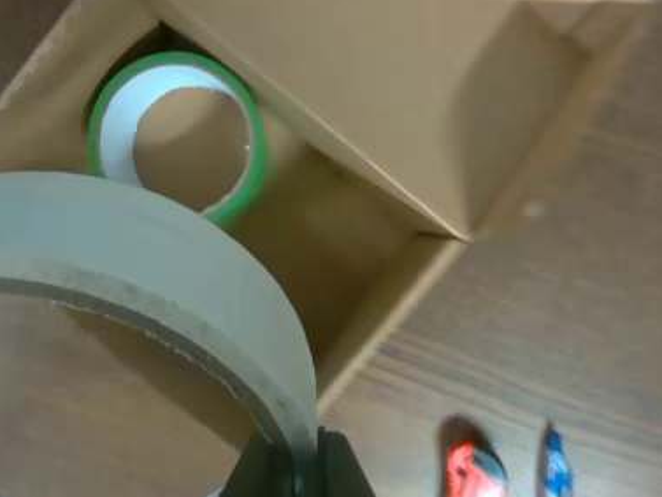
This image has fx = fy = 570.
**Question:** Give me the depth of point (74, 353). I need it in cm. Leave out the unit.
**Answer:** 34.6

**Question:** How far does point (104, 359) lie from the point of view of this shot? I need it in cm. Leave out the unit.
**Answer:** 34.7

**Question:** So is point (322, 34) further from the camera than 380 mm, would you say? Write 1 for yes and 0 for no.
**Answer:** 0

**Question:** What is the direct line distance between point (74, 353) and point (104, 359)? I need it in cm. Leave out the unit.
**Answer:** 1.9

